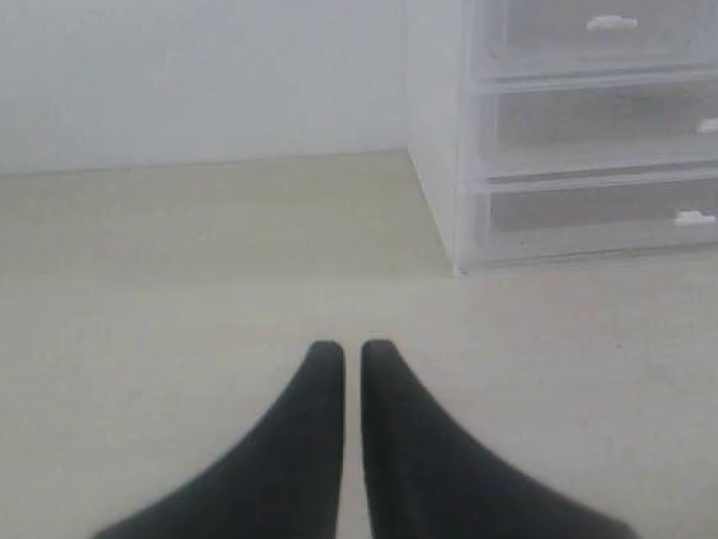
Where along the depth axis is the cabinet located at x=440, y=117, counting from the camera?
483 mm
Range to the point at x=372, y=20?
601 mm
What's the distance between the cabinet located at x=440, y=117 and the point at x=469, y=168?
63 mm
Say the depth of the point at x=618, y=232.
484 mm
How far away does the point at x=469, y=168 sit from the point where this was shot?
443 mm
